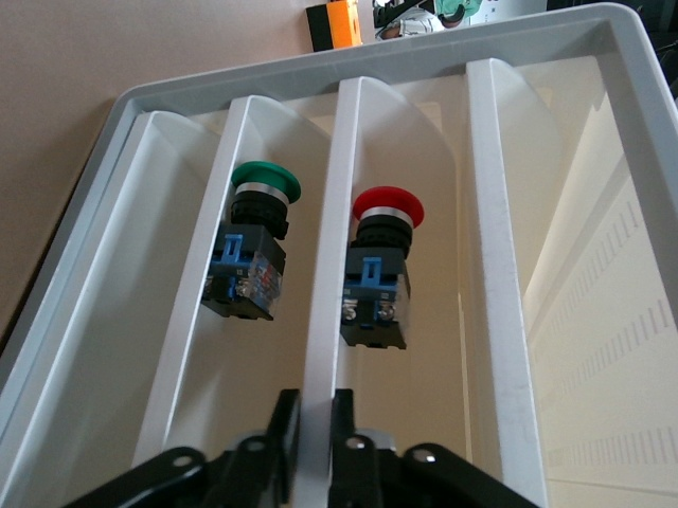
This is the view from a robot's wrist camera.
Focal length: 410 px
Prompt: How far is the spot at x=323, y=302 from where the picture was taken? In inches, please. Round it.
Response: 6

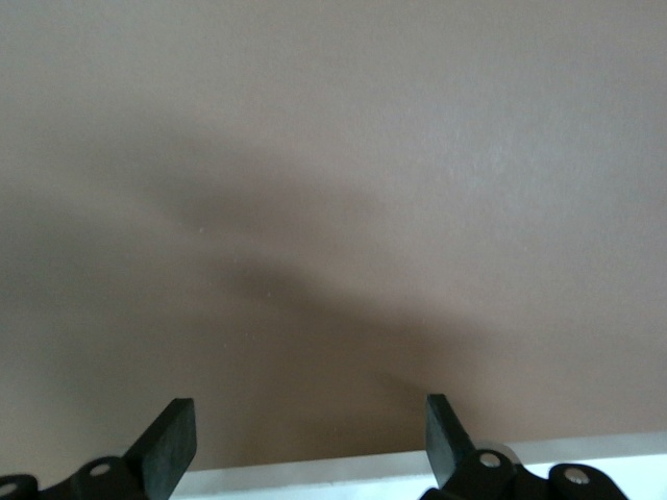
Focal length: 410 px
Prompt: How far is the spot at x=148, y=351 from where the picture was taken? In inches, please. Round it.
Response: 12

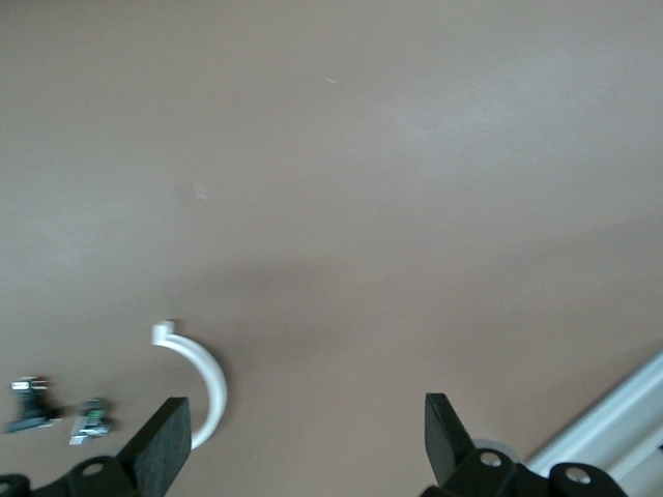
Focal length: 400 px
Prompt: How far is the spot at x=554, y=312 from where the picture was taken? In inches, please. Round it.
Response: 20

